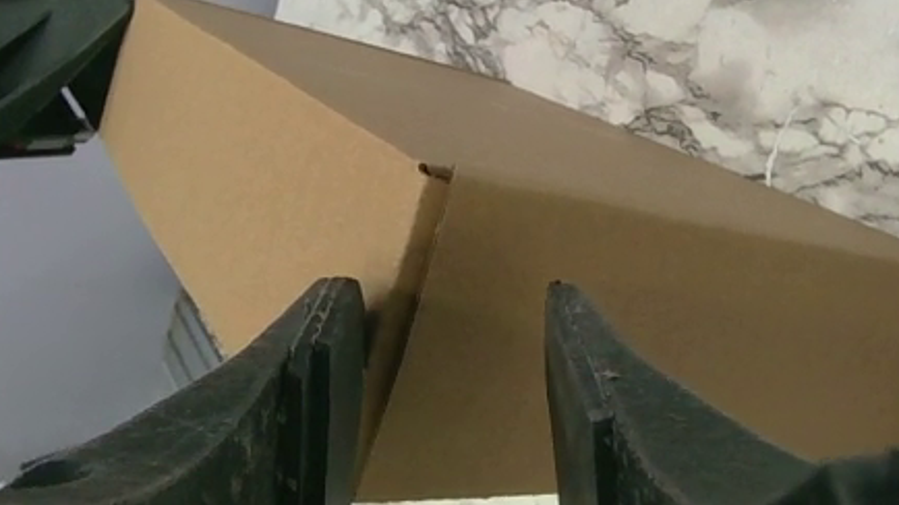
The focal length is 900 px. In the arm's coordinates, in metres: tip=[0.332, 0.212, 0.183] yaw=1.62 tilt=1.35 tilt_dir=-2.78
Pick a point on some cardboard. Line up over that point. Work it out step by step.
Cardboard: pixel (320, 158)
Where the gripper would land: (486, 301)
Gap right in the picture ≈ -0.030 m
Gap up in the picture ≈ 0.032 m
Picture right, in the arm's axes = (cos(yaw), sin(yaw)) = (cos(1.62), sin(1.62)) = (-0.049, 0.999)
Picture up, in the arm's axes = (-sin(yaw), cos(yaw)) = (-0.999, -0.049)
Move = gap right × picture right + gap up × picture up = -0.030 × (-0.049, 0.999) + 0.032 × (-0.999, -0.049) = (-0.030, -0.032) m
Goal = tip + move = (0.332, 0.212) + (-0.030, -0.032) = (0.302, 0.180) m
Length of the move = √((-0.030)² + (-0.032)²) = 0.044 m
Lined up to begin with (within 0.02 m)? 0.044 ≥ 0.02, so no
